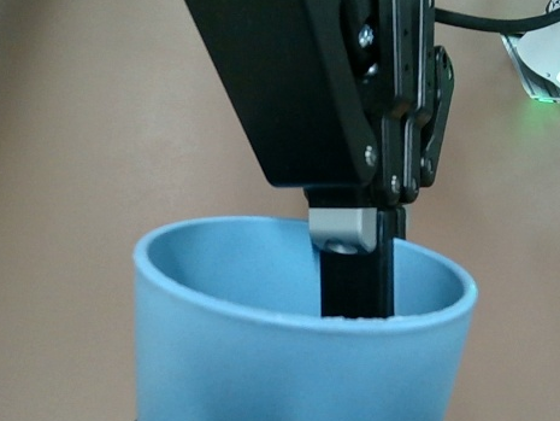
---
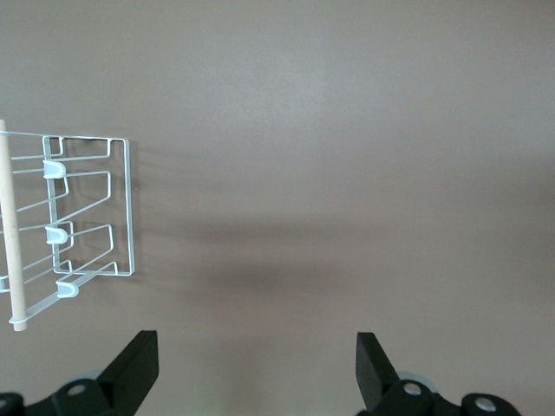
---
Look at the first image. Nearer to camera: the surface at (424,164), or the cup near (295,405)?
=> cup near (295,405)
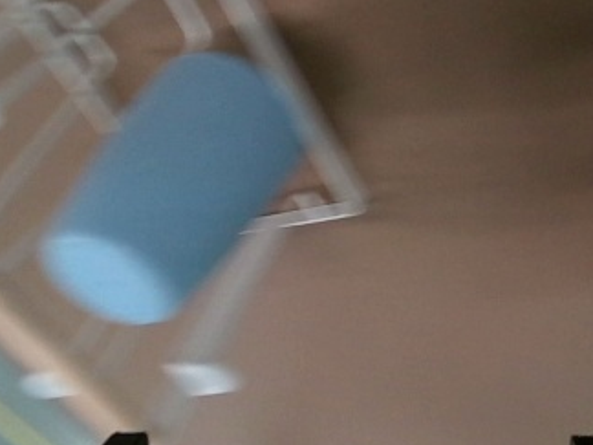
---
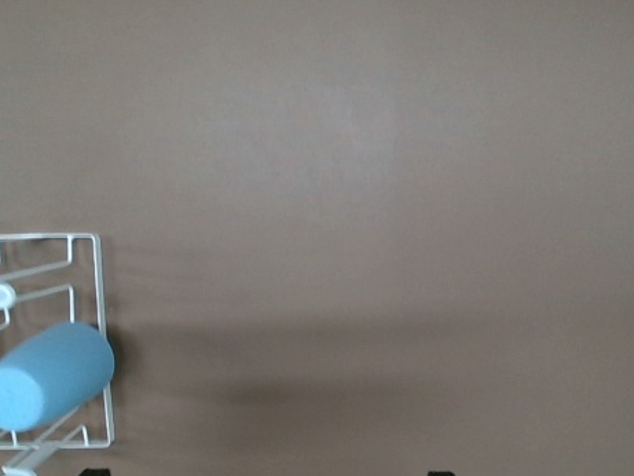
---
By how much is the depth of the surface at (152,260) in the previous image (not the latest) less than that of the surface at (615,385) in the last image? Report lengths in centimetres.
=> 27.9
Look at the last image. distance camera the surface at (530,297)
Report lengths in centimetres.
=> 55.0
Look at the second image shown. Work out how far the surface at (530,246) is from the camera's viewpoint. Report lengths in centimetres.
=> 55.5
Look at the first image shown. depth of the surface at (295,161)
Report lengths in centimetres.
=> 12.8
